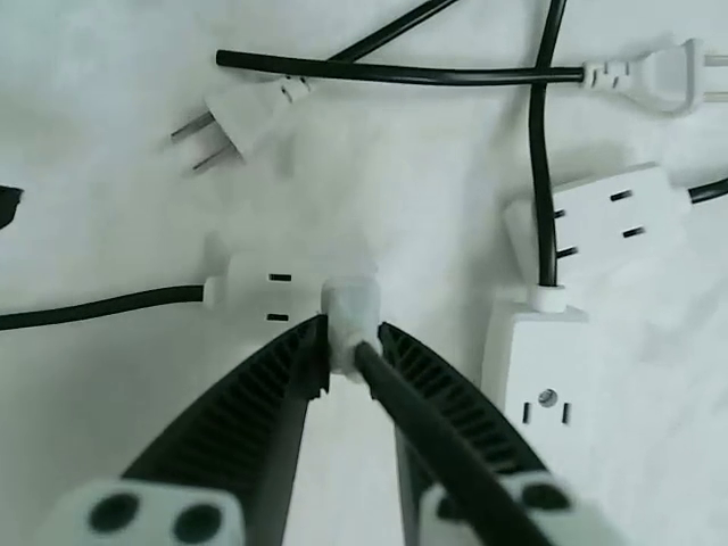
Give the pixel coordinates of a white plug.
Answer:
(349, 305)

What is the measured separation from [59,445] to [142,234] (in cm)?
7.6

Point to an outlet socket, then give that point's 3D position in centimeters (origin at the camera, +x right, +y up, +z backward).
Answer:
(264, 294), at (-3.2, -1.0, -17.8)

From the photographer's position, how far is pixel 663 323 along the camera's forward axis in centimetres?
18.1

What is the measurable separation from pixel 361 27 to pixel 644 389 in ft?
0.530

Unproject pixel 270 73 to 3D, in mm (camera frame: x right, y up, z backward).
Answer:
(-30, 66, -178)

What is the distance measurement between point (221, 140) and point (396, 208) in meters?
0.066

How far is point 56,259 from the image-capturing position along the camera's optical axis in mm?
178

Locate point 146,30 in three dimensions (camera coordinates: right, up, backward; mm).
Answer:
(-76, 84, -186)

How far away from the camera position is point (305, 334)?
5.00 inches

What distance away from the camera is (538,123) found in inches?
6.94

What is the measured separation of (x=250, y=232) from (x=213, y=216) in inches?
0.56

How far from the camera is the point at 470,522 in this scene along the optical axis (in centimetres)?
7.0

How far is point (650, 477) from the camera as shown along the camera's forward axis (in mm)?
178

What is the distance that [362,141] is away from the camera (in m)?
0.183

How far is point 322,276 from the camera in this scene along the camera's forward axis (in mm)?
179
